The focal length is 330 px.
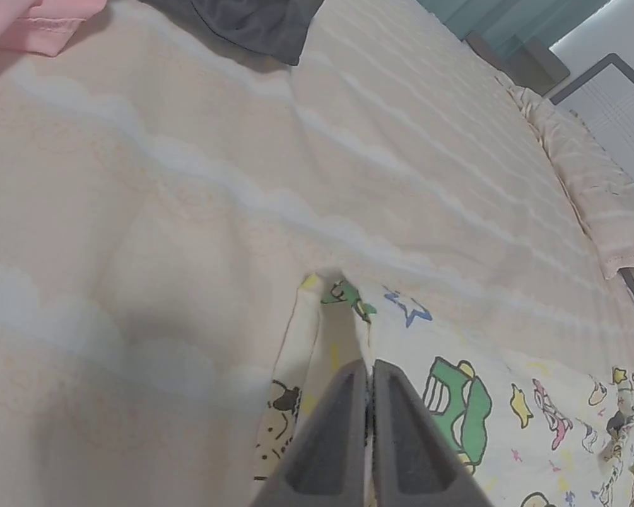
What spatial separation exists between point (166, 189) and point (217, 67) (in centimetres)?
8.8

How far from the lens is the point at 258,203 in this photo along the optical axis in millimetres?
139

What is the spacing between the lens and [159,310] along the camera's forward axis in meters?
0.10

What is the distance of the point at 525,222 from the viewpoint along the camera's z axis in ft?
1.11

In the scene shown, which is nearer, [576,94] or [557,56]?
[576,94]

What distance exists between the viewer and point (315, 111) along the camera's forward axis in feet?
0.63

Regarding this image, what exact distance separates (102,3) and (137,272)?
12.8 cm

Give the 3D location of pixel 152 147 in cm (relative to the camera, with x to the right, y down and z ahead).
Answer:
(-6.7, -4.0, 12.1)

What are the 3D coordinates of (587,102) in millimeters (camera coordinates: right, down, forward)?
(1056, -566, 921)

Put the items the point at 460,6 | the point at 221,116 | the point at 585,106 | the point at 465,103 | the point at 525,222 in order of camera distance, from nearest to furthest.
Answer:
the point at 221,116 → the point at 525,222 → the point at 465,103 → the point at 585,106 → the point at 460,6

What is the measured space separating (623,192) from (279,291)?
99.1 centimetres

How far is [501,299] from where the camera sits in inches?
8.60

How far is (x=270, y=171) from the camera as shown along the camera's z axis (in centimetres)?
15.0

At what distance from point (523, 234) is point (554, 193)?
35.4cm

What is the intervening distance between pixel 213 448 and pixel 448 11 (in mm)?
1585

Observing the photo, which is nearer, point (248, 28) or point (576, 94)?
point (248, 28)

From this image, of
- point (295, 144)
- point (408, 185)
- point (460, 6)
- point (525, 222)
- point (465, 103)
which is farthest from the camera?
point (460, 6)

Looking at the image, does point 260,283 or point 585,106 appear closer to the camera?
point 260,283

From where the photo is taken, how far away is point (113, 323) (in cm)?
9.1

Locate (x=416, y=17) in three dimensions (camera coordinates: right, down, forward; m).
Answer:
(0.217, -0.541, 0.605)

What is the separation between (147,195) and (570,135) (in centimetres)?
106.1

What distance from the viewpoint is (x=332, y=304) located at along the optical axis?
0.13 m

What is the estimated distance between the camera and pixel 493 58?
3.757 feet
